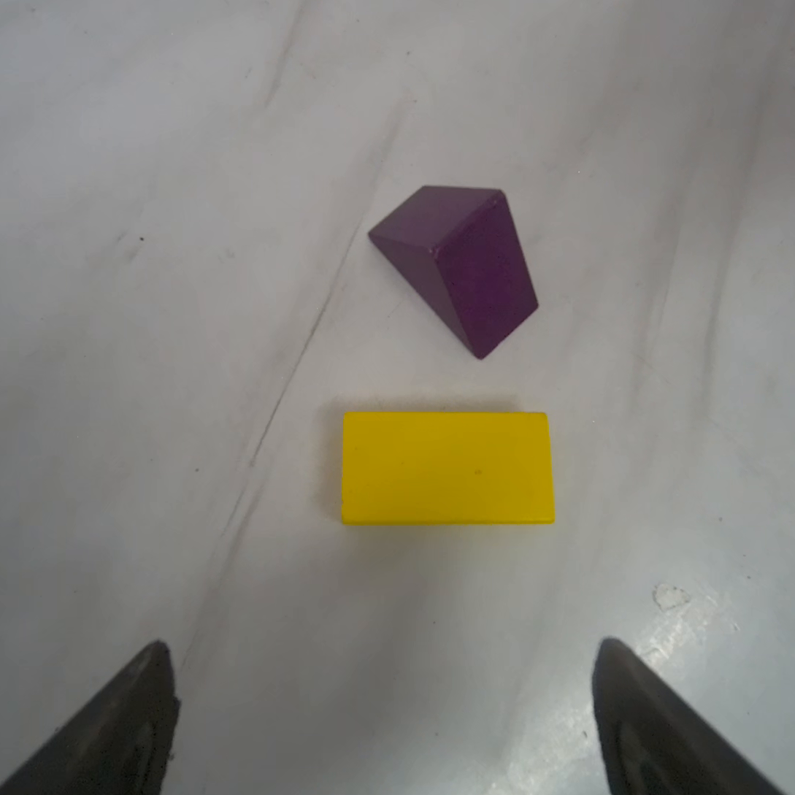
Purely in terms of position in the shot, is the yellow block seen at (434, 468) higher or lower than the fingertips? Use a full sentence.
The yellow block seen at (434, 468) is higher in the shot.
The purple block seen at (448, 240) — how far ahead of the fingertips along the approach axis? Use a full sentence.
Depth-wise, along the approach, the purple block seen at (448, 240) lies in front of the fingers by 8 centimetres.
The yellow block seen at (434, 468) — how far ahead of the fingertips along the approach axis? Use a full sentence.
Depth-wise, along the approach, the yellow block seen at (434, 468) lies in front of the fingers by 6 centimetres.
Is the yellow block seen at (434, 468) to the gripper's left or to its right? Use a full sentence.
With respect to the fingers, the yellow block seen at (434, 468) is located on the right.
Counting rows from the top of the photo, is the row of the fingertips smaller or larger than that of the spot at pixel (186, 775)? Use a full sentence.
The row number is smaller for the fingertips.
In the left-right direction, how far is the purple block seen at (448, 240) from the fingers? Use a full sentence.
To line the gripper up with the purple block seen at (448, 240), it needs to move 2 centimetres to the right.
